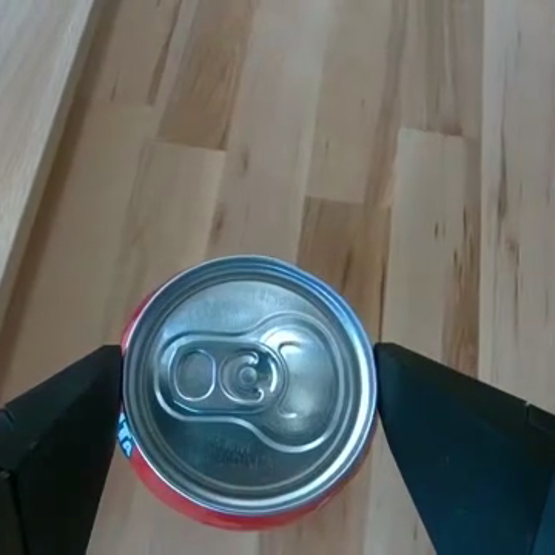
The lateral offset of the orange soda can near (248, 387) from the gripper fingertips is 0.1cm to the left.
